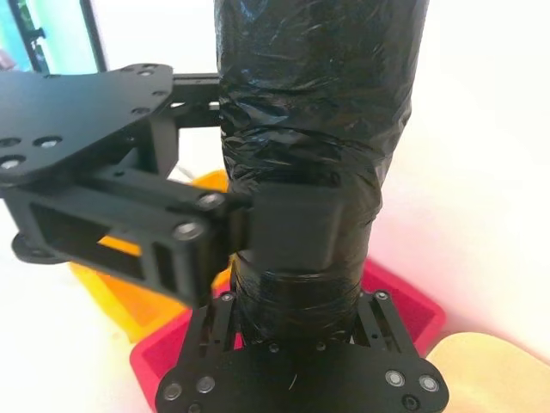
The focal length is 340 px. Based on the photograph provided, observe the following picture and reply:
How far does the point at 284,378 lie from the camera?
0.330 feet

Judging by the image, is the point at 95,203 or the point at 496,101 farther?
the point at 496,101

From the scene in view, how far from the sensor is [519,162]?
0.243 meters

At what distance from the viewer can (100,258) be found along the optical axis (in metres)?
0.071

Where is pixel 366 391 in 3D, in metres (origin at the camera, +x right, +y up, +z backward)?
(0.026, -0.053, -0.096)

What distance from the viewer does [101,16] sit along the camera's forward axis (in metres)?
0.635

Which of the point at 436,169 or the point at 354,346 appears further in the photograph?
the point at 436,169

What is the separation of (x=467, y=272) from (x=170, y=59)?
0.493 m

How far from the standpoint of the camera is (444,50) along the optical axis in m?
0.248

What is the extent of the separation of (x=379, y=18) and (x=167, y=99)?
2.51 inches

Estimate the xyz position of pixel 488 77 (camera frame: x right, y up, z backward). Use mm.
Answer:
(149, 90, -235)

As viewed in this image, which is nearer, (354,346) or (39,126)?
(39,126)

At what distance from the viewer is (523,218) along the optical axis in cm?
25.6

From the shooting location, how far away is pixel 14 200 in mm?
68

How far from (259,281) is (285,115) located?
5.6cm

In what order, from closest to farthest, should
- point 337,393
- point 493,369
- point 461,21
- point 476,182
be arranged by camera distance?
point 337,393 → point 461,21 → point 476,182 → point 493,369

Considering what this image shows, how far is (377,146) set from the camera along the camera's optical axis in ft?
0.300

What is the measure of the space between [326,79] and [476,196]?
25.0 centimetres

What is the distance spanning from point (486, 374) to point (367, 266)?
0.470 ft

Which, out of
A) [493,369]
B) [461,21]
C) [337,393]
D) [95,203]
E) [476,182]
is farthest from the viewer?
[493,369]

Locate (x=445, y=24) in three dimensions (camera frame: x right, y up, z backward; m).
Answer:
(0.121, 0.130, -0.239)

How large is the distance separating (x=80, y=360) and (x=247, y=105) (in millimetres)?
370

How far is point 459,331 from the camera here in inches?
13.05
